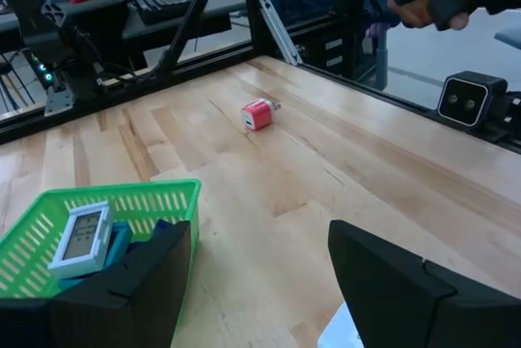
[INFO] end effector to the green tray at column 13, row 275 axial (centimeters): 9.8
[INFO] planar end effector move to the green tray (centimeters; use signs: + is right and up): [-17.8, -9.5]
